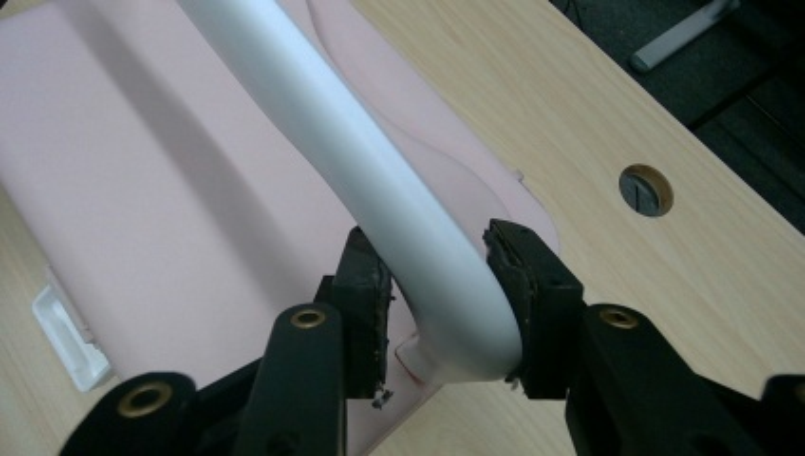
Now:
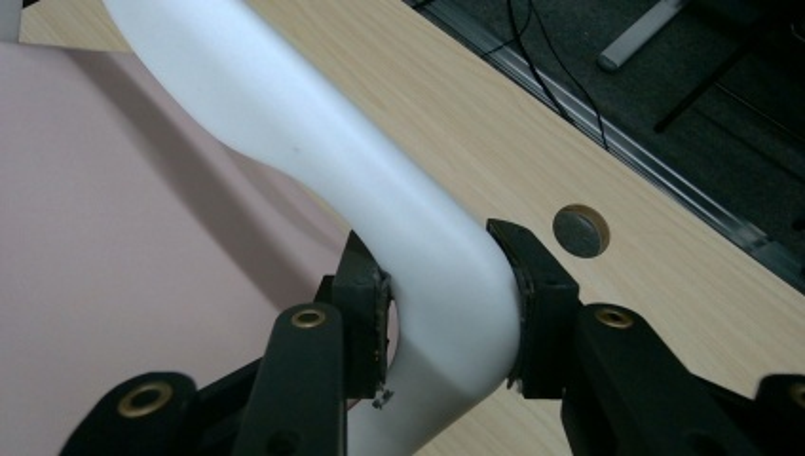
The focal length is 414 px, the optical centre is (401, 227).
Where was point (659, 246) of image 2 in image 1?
[720, 216]
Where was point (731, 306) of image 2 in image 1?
[785, 283]
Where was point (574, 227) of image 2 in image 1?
[637, 187]
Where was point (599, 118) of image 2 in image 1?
hidden
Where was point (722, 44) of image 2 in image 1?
[752, 63]
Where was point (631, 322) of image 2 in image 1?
on the gripper
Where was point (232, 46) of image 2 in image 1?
out of view
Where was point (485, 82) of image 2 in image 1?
[562, 34]
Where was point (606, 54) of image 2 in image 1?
[639, 54]
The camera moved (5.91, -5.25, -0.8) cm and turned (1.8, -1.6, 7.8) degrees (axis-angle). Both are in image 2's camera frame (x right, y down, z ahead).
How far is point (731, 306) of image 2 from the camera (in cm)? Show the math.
In image 1: (785, 283)
Lens distortion: small
With the camera's turn undone = (785, 283) rotated by (-1.8, 1.6, -7.8) degrees = (813, 243)
Disparity in x = 813 - 731 = 82 px
Pixels from centre = 813 - 401 = 412 px
Depth = (focal length * move right - pixels from centre * move ahead) / disparity = (414 * 5.91 - 412 * (-0.8)) / 82 = (2446.74 - (-329.6)) / 82 = 2776.34 / 82 = 33.9 cm
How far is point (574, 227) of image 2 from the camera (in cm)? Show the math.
In image 1: (637, 187)
Lens distortion: small
With the camera's turn undone = (637, 187) rotated by (-1.8, 1.6, -7.8) degrees = (645, 167)
Disparity in x = 645 - 574 = 71 px
Pixels from centre = 645 - 401 = 244 px
Depth = (focal length * move right - pixels from centre * move ahead) / disparity = (414 * 5.91 - 244 * (-0.8)) / 71 = (2446.74 - (-195.2)) / 71 = 2641.94 / 71 = 37.2 cm
